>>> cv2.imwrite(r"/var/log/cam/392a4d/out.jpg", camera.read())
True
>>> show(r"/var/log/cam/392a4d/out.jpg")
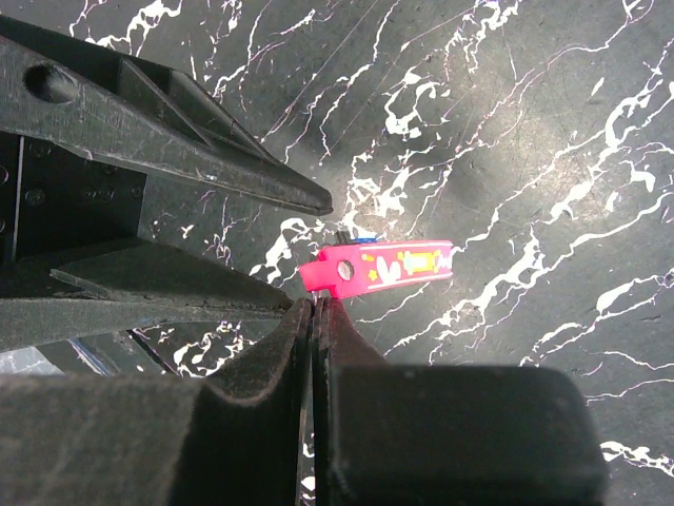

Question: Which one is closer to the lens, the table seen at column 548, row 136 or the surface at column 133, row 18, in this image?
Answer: The table seen at column 548, row 136 is nearer the lens.

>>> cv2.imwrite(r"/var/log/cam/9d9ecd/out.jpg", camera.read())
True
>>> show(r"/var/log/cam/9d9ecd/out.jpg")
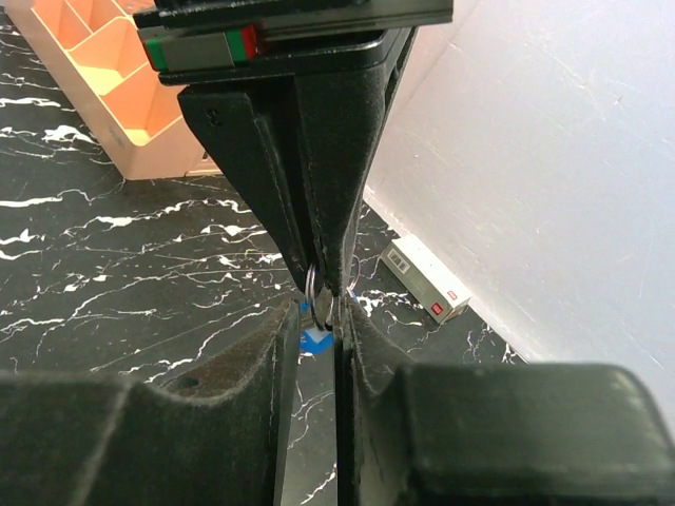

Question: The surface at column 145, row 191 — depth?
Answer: 40.9cm or so.

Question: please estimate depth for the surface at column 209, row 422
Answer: Roughly 4.5cm from the viewpoint.

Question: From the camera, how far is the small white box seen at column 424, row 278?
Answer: 50.0cm, roughly.

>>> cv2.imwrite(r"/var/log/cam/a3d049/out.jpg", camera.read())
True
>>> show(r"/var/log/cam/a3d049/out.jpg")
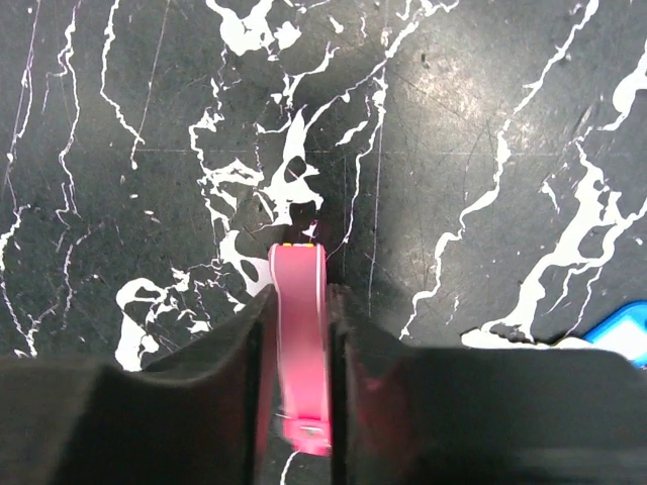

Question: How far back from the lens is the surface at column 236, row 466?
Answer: I'd say 7.1cm.

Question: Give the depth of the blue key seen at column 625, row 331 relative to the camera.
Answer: It's 14.4cm away.

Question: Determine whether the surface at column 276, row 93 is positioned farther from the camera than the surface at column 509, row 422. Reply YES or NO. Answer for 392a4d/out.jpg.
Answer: YES.

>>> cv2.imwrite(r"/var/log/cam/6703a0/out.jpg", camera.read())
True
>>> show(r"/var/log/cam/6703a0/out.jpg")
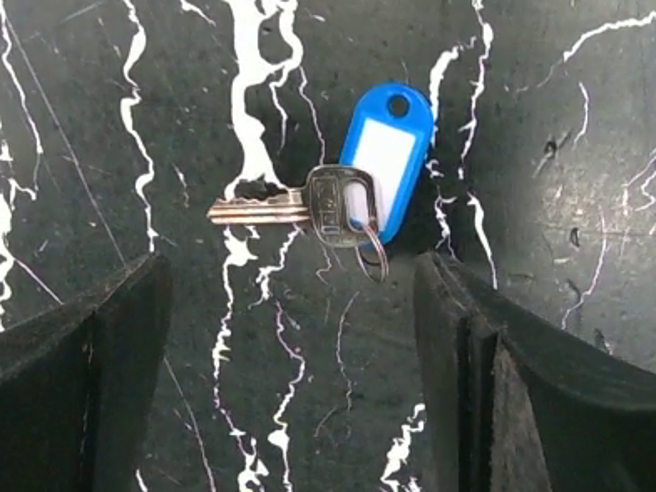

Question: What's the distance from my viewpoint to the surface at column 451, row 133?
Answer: Somewhere near 17.8cm.

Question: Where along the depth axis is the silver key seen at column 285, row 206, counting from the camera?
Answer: Its depth is about 19.4cm.

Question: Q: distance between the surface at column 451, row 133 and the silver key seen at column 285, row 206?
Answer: Roughly 5.2cm in a straight line.

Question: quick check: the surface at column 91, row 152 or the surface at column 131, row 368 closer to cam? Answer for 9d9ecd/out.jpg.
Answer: Pretty sure it's the surface at column 131, row 368.

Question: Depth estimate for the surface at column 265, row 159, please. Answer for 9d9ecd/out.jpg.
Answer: 11.8cm, roughly.

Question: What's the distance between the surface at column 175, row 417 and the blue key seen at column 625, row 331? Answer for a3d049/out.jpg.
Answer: 16.2cm

